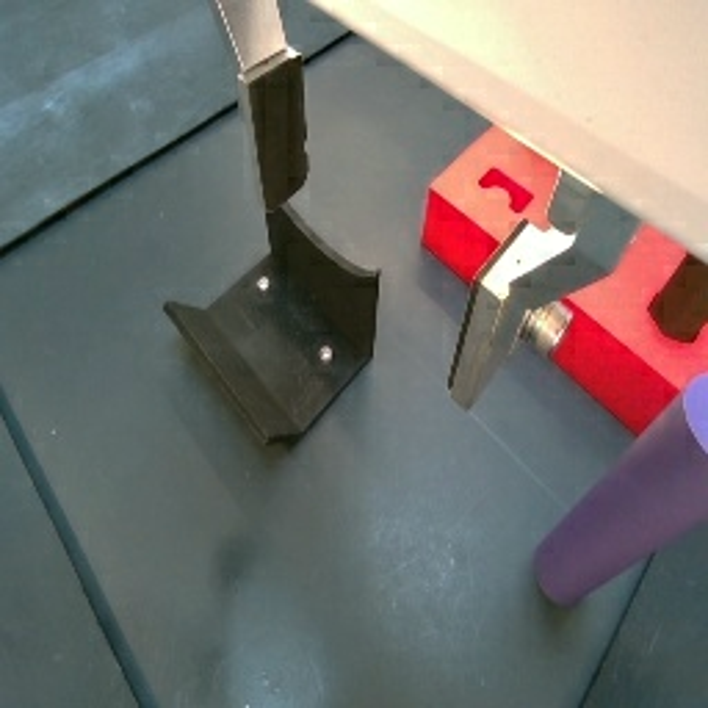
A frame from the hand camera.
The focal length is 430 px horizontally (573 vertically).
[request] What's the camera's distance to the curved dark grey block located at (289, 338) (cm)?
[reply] Around 34 cm
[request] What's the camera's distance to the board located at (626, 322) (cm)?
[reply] Around 30 cm
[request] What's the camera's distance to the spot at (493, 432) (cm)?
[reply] Around 32 cm
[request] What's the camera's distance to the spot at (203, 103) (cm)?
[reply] Around 47 cm
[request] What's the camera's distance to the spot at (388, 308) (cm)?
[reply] Around 37 cm
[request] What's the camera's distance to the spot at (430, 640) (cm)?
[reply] Around 26 cm
